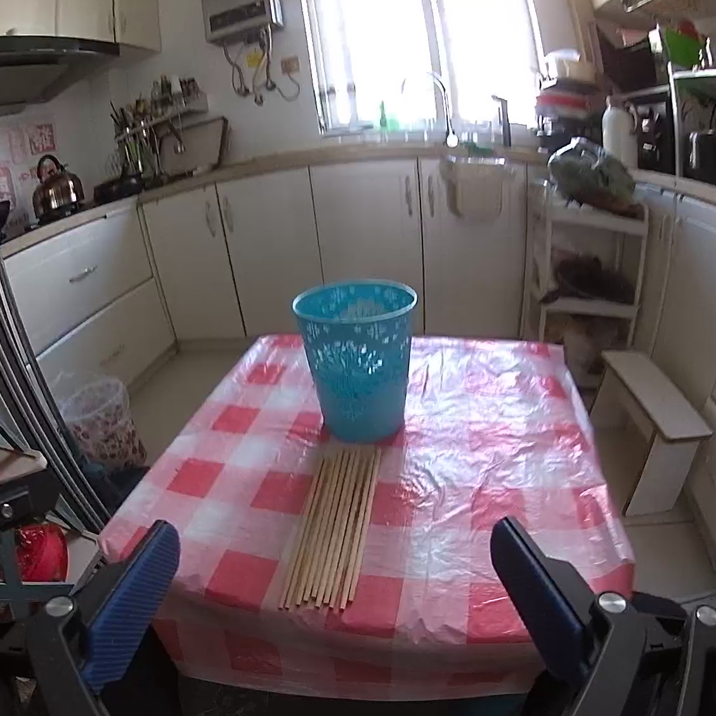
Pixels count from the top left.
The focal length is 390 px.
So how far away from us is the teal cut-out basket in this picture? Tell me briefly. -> The estimated depth of the teal cut-out basket from the camera is 35.2 centimeters.
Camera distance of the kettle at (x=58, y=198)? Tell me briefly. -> The depth of the kettle at (x=58, y=198) is 106.3 centimeters.
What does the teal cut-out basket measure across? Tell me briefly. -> Side to side, the width of the teal cut-out basket is about 10.4 centimeters.
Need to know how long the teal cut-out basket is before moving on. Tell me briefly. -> Lengthwise, the teal cut-out basket comes in at around 19.0 centimeters.
